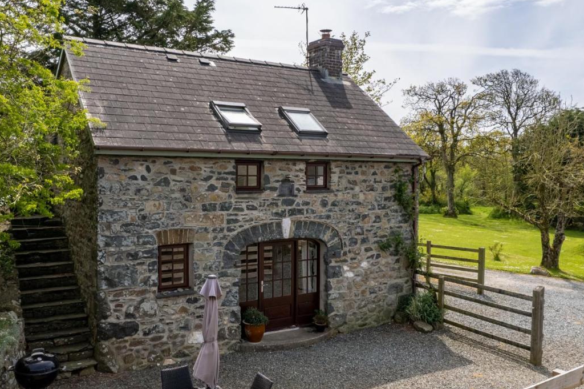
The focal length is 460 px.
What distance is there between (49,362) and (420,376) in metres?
6.48

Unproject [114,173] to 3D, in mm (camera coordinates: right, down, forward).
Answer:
(-3279, -380, 8286)

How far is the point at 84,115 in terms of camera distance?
25.4 feet

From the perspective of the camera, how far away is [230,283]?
9509 mm

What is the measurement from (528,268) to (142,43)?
2064 centimetres

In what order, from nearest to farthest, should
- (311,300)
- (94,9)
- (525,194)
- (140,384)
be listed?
(140,384)
(94,9)
(311,300)
(525,194)

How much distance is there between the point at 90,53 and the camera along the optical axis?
10.4 metres

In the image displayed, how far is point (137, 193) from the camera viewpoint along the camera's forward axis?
27.8 ft

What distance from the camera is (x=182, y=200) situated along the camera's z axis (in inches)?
351

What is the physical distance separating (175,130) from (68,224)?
4.29 metres

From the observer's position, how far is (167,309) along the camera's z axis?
881 cm

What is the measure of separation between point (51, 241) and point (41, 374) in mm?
5738

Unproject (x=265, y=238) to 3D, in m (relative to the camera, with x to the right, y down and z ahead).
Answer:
(-0.58, 0.95, 9.90)

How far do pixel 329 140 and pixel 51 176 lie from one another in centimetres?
599

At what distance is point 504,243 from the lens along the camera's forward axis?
2585 centimetres

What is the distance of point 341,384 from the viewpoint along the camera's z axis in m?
8.31

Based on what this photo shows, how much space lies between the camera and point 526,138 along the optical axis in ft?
74.2

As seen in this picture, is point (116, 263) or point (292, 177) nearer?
point (116, 263)

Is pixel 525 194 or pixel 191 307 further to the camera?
pixel 525 194

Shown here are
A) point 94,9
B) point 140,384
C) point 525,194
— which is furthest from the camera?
point 525,194

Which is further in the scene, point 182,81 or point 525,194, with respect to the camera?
point 525,194

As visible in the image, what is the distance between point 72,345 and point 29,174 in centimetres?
367

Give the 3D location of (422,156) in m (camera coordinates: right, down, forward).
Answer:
(3.28, -0.94, 11.78)
